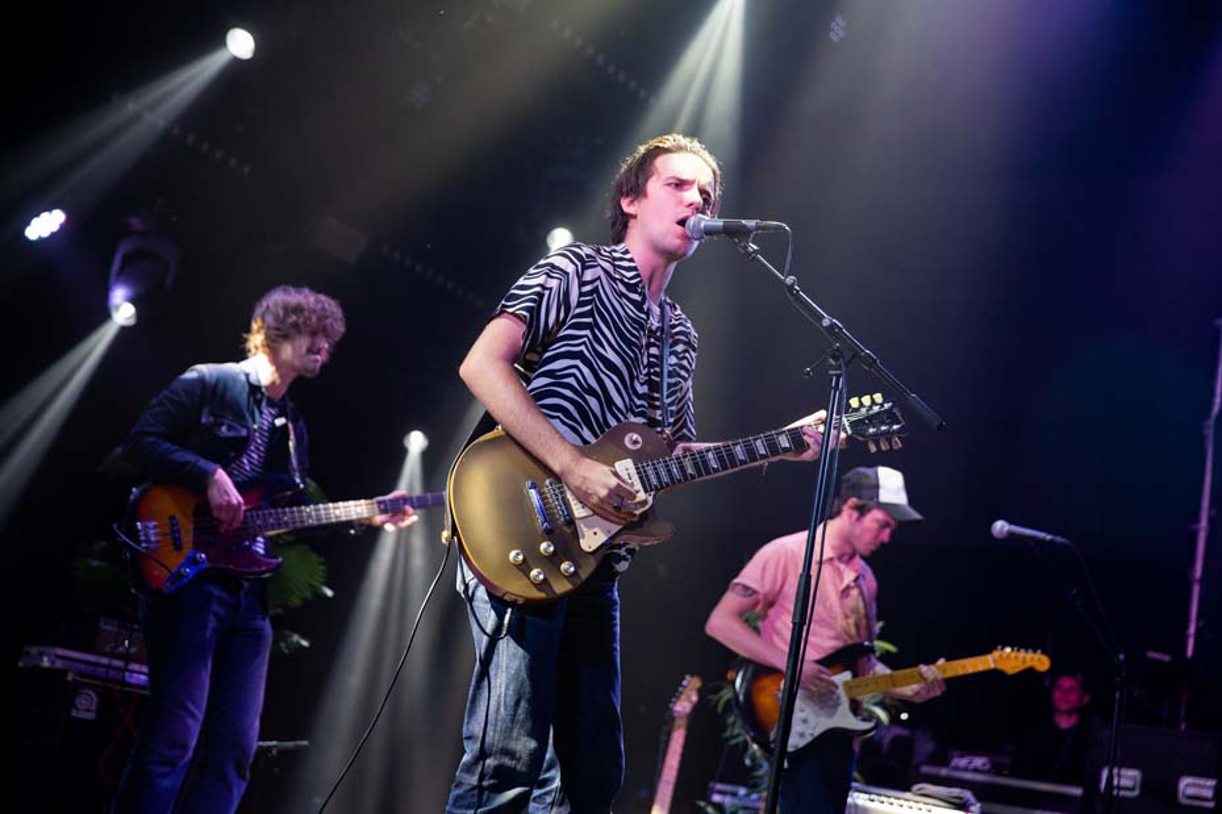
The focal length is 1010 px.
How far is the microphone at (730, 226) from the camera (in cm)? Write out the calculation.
Edges: (684, 226), (789, 227)
Physical size across the line of sight ≈ 30.1 cm
Size in pixels = sqrt((789 - 684)^2 + (227 - 226)^2) = 105 px
Distance = focal length * physical size / size in pixels = 1010 * 30.1 / 105 = 289.5 cm
